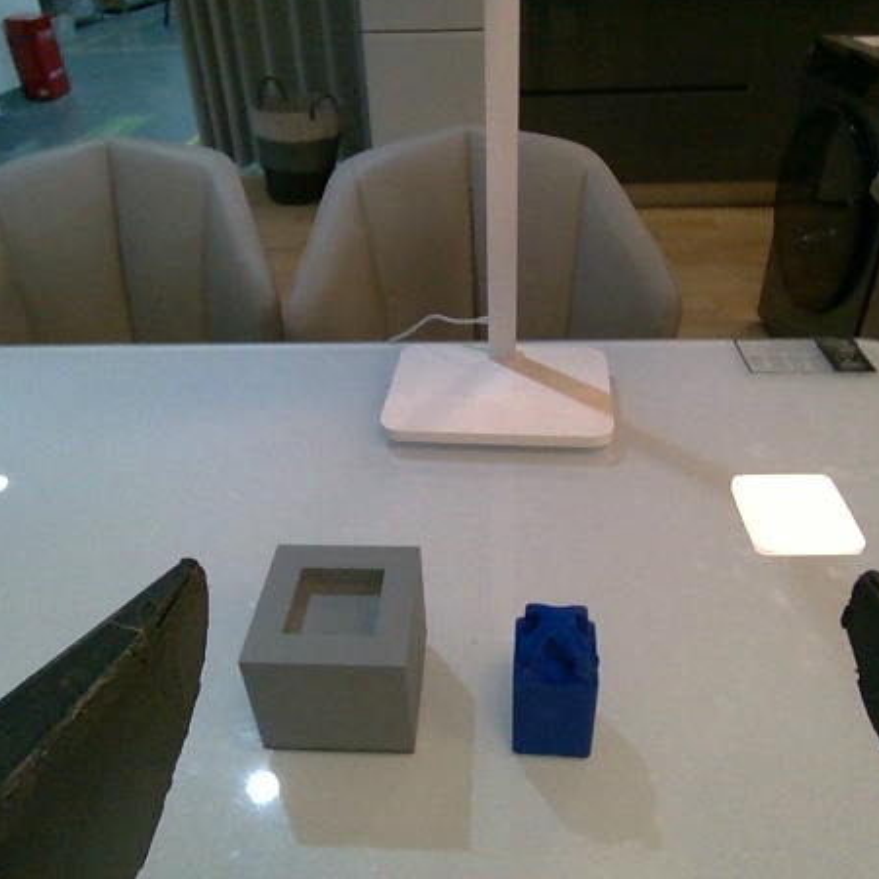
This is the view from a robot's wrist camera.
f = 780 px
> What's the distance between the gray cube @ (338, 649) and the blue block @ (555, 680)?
About 116 mm, straight-line.
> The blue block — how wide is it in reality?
roughly 45 mm
